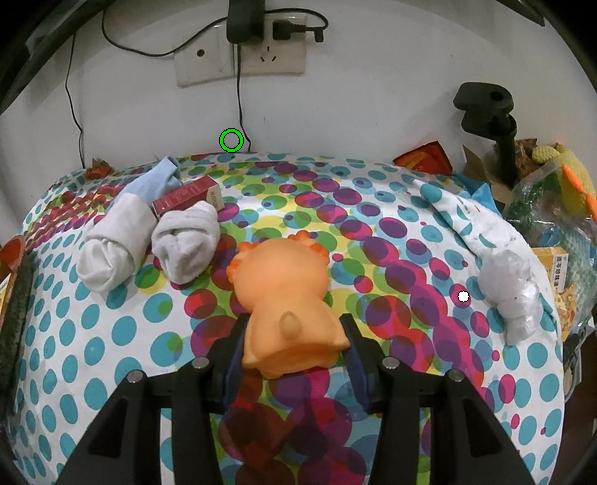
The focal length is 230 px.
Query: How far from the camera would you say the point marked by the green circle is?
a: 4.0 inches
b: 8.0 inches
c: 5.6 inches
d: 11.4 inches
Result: d
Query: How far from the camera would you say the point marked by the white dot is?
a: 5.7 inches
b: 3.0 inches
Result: a
